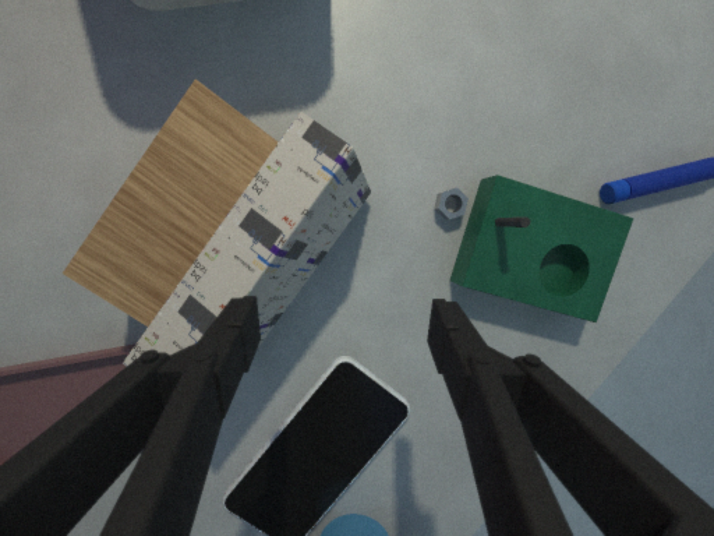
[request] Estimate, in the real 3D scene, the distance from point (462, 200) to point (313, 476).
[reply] Approx. 229 mm.
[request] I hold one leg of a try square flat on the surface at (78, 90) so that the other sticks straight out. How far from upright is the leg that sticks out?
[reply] Approx. 0 deg.
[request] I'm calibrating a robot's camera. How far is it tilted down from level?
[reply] Approx. 81 deg.
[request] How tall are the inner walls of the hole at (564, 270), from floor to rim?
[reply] Approx. 15 mm.
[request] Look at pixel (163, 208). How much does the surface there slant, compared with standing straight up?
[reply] Approx. 90 deg.
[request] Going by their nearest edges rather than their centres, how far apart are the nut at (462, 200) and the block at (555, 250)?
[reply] Approx. 8 mm.
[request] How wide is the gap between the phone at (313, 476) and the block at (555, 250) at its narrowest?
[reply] Approx. 90 mm.
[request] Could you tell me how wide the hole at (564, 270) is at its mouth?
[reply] Approx. 37 mm.
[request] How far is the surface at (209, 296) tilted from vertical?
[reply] Approx. 73 deg.
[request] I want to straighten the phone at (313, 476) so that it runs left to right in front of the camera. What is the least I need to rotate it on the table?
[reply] Approx. 50 deg.
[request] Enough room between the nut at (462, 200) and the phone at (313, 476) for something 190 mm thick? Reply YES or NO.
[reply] NO.
